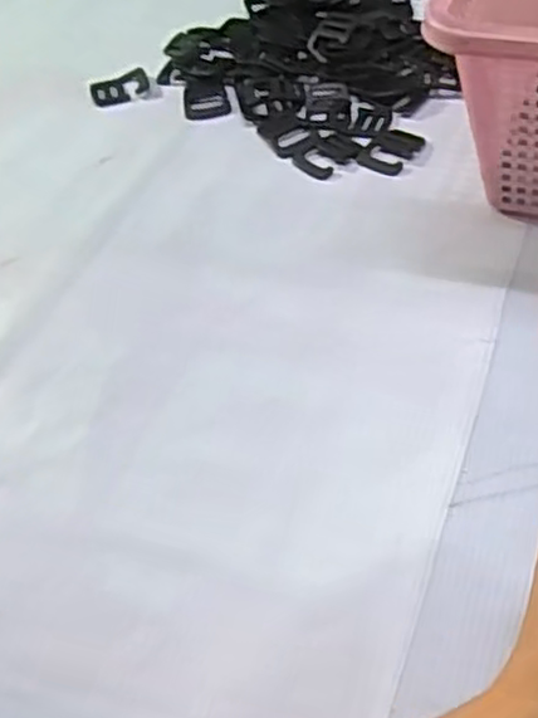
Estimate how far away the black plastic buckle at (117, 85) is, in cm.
61.7
